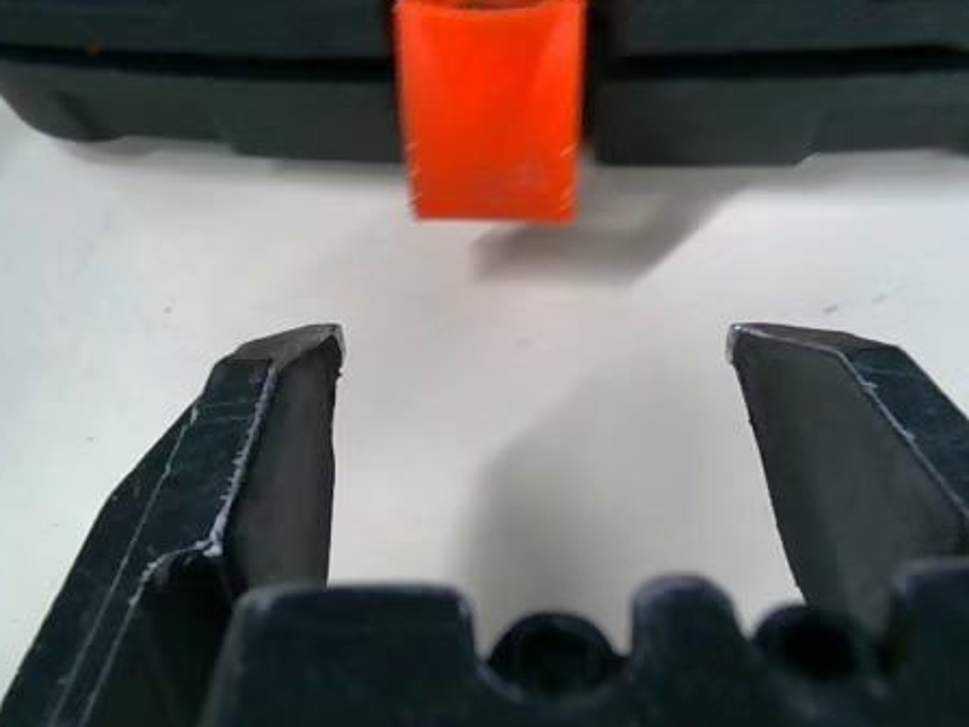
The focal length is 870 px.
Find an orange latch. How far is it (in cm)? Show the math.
Position in the image: (487, 61)
Opposite edges: (401, 104), (580, 104)
Span in the image = 580 − 401 = 179 px
Actual span ≈ 2.6 cm
Depth = focal length × actual span / span in the image = 870 × 2.6 / 179 = 12.6 cm
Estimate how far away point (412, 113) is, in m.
0.13
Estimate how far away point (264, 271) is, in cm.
16.0
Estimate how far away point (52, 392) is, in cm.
14.7
